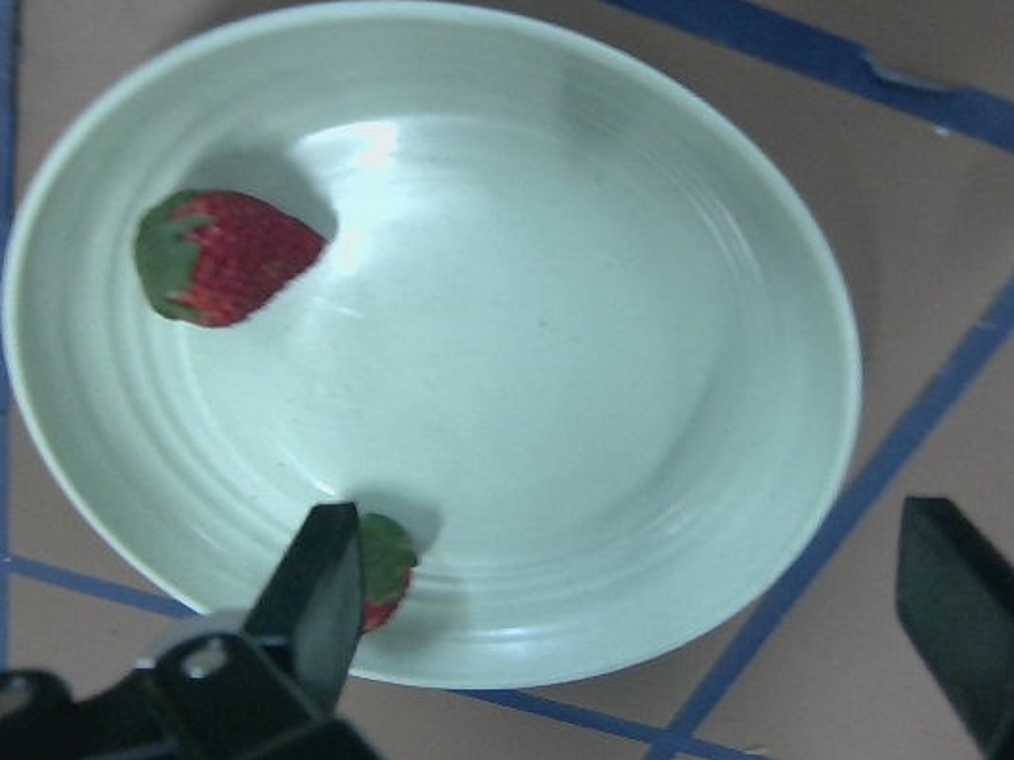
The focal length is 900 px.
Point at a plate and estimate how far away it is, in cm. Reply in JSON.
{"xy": [562, 350], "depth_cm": 22.1}
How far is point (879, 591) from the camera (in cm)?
26.8
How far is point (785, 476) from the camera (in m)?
0.22
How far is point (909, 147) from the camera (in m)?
0.19
